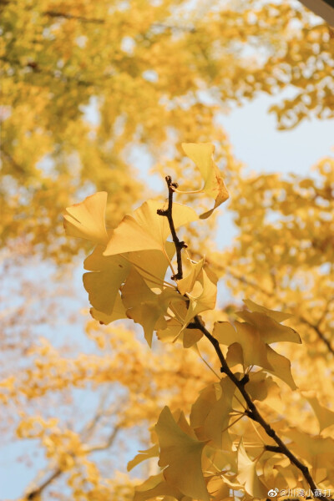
Operator: Estimate how far the ginkgo leaf seen at (147, 228) lies from the surface at (93, 235) in the physical scene.
Robot: Approx. 3.8 centimetres.
Operator: Looking at this photo, what's the depth of the surface at (93, 235)?
Robot: Approx. 54.6 centimetres.
Operator: Between the surface at (164, 428) and the surface at (202, 162), how far is it?
Robot: Approx. 19.6 centimetres.
Operator: Camera-to-ginkgo leaf seen at (147, 228) range?
Robot: Approx. 54.2 centimetres.
Operator: What's the depth to the surface at (241, 328)?
Robot: Approx. 56.7 centimetres.
Operator: Give me the depth of the surface at (164, 428).
Robot: Approx. 56.7 centimetres.
Operator: Taking 30 centimetres as the threshold, is the surface at (202, 162) beyond it from the camera?
Robot: Yes.
